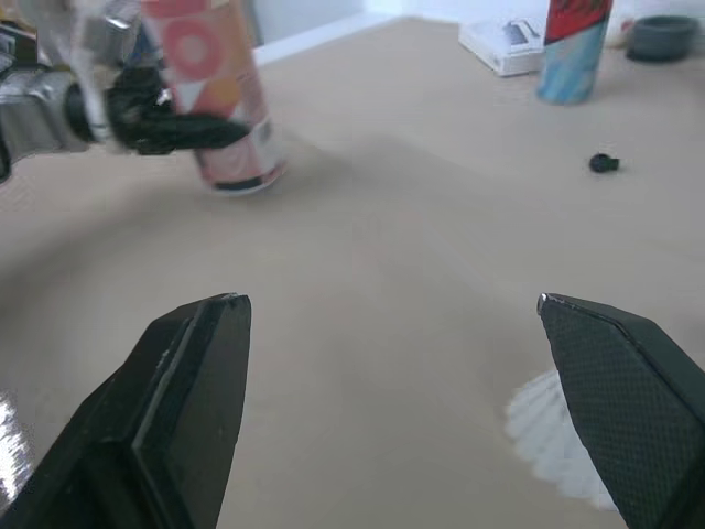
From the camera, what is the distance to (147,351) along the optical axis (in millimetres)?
66

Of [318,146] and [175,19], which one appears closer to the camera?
[175,19]

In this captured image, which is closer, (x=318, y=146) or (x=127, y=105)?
(x=127, y=105)

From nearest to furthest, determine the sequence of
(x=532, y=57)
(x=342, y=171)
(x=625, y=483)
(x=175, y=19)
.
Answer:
(x=625, y=483) → (x=175, y=19) → (x=342, y=171) → (x=532, y=57)

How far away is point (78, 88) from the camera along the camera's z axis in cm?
31.8

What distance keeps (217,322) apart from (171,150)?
0.301 m

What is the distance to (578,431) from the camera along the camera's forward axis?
0.278 ft

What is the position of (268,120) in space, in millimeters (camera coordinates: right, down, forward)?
(-67, -120, 353)

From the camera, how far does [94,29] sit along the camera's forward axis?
11.62 inches

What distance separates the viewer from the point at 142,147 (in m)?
0.331

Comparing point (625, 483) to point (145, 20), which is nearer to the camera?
point (625, 483)

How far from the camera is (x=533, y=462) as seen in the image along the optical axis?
17.2 centimetres

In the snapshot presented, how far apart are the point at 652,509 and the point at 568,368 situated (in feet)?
0.097

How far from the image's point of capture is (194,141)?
328 mm

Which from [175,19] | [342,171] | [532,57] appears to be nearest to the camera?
[175,19]

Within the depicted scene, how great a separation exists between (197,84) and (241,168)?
0.069m

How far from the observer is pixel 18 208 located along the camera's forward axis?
0.390m

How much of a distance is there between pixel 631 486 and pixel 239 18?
340mm

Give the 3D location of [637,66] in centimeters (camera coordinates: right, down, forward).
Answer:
(31.6, -22.1, 46.8)

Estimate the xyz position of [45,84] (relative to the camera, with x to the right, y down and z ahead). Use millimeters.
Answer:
(-225, -135, 317)

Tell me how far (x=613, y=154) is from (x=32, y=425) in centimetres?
42.7

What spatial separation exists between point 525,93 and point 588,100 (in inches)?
2.53

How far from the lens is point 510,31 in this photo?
0.567m
